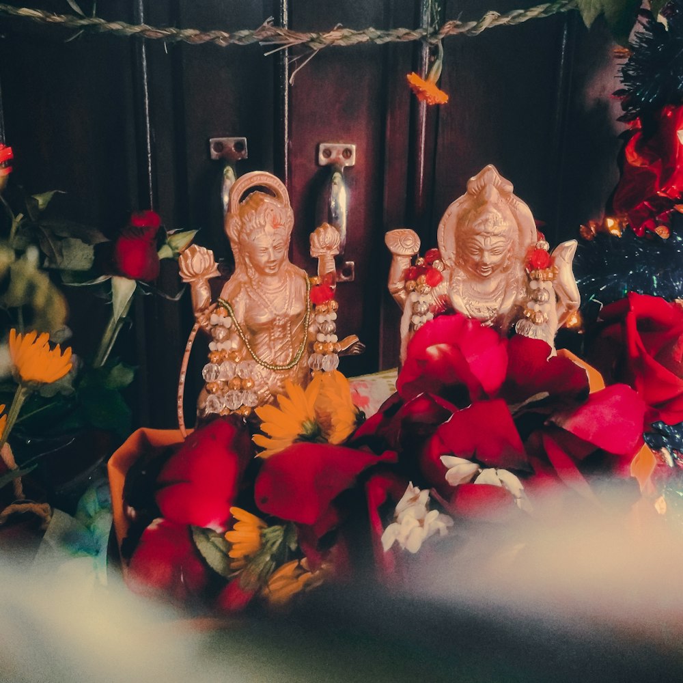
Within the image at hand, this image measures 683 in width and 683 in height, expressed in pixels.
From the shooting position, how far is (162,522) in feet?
1.60

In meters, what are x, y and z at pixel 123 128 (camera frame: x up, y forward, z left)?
(0.15, 0.51, 0.16)

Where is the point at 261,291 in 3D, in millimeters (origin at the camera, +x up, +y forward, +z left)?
(39, 542, 62)

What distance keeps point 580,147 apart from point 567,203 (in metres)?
0.05

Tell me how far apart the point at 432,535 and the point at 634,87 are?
1.29 ft

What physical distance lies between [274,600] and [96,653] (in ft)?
0.40

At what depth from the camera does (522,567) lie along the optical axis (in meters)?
0.50

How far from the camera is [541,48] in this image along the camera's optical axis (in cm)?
59

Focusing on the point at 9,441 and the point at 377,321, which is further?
the point at 377,321

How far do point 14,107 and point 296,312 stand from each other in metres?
0.25

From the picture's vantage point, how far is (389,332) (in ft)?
2.05

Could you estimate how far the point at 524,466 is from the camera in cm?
51

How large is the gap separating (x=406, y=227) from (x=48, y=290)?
29cm

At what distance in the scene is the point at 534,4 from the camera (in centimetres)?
57

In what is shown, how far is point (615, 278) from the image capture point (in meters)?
0.60

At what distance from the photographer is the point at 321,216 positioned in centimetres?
57

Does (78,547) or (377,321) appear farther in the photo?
(377,321)

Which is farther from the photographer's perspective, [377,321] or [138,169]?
[377,321]

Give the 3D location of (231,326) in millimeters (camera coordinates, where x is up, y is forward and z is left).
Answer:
(11, 530, 82)

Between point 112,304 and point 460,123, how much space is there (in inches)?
12.6

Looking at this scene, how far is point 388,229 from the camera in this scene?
1.97 ft
